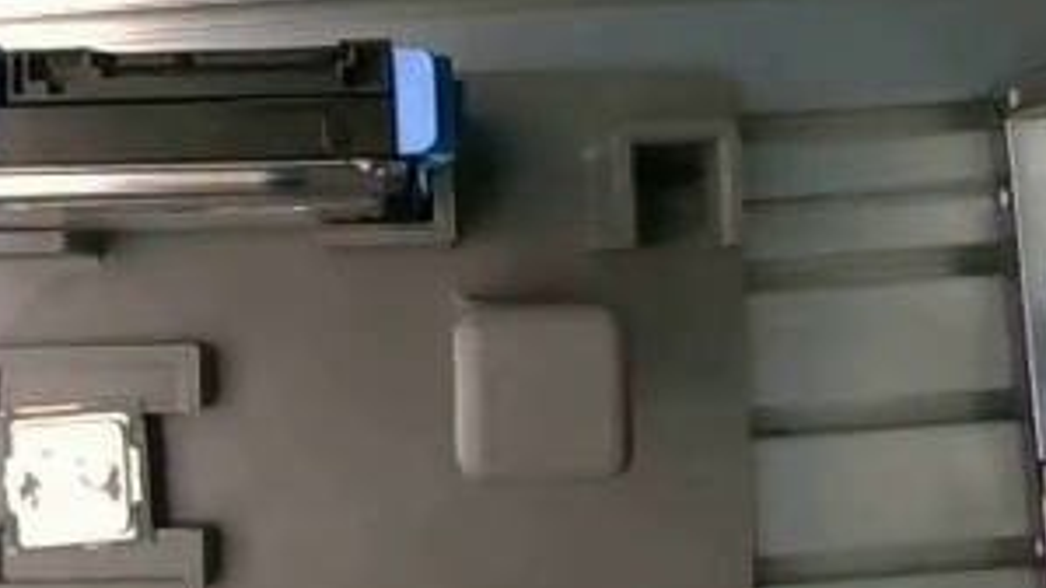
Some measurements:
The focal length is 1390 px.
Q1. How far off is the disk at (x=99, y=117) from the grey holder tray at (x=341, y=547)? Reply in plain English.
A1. The segment joining the grey holder tray and the disk has a length of 180 mm.

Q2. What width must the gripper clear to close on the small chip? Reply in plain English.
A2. To grasp the small chip, the gripper must open about 35 mm.

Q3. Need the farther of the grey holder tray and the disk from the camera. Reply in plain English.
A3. Between the disk and the grey holder tray, the one that lies farther from the camera is the grey holder tray.

